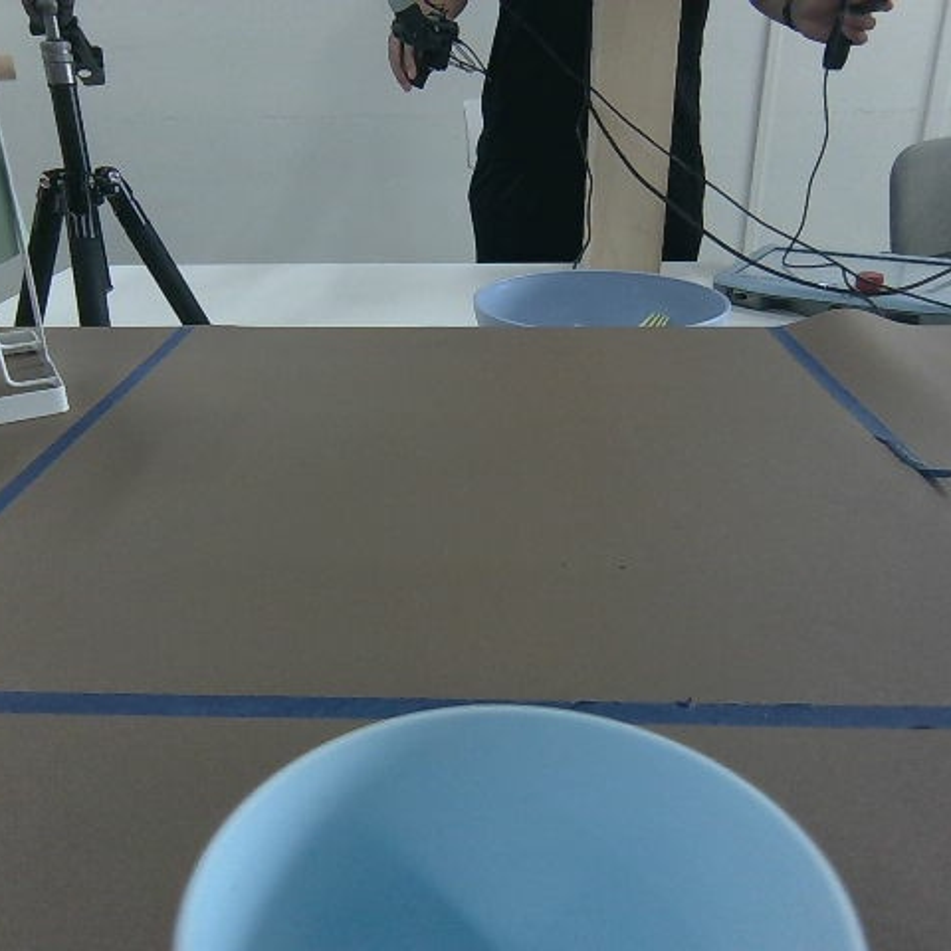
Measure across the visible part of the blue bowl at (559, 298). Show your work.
True span ≈ 19.4 cm
Opposite edges: (474, 298), (726, 298)
Span in the image = 726 - 474 = 252 px
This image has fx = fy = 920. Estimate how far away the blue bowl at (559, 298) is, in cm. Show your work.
Distance from the camera = focal length · true span / span in the image = 920 · 19.4 / 252 = 70.8 cm
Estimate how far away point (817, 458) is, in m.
0.42
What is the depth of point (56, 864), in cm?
22.1
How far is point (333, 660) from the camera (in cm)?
29.2
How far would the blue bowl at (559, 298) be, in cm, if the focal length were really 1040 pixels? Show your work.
Distance from the camera = focal length · true span / span in the image = 1040 · 19.4 / 252 = 80.1 cm
